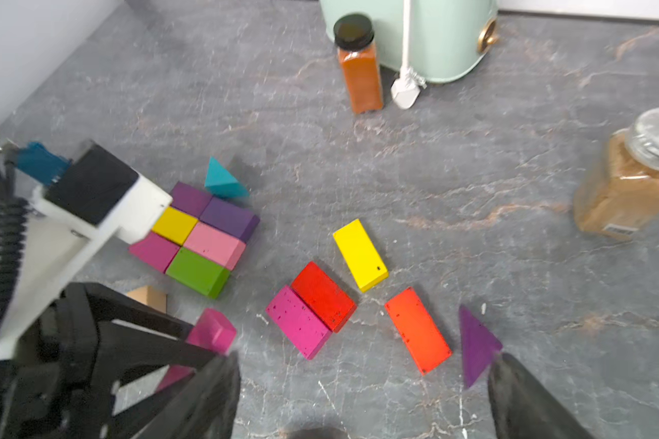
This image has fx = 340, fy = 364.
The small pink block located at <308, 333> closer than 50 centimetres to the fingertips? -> yes
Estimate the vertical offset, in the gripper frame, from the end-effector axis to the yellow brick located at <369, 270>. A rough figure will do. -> Move 13 centimetres down.
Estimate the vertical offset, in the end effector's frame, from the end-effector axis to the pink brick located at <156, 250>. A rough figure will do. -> Shift 14 centimetres down.
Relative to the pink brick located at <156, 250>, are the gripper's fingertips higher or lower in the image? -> In the image, the gripper's fingertips appear lower than the pink brick located at <156, 250>.
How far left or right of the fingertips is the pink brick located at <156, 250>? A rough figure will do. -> Roughly 23 centimetres left.
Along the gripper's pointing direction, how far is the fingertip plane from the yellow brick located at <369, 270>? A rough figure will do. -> 19 centimetres more.
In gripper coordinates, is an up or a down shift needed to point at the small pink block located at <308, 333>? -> Go down.
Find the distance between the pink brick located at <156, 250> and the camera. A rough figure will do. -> Estimated at 37 centimetres.
